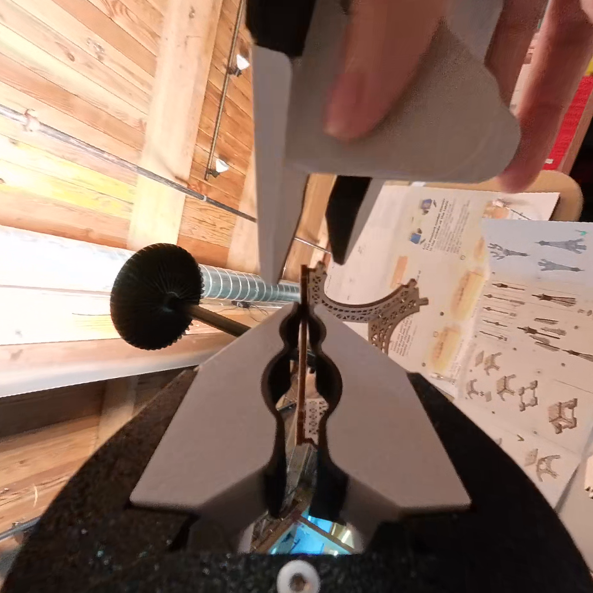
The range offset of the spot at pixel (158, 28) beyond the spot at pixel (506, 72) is 8.7 ft.
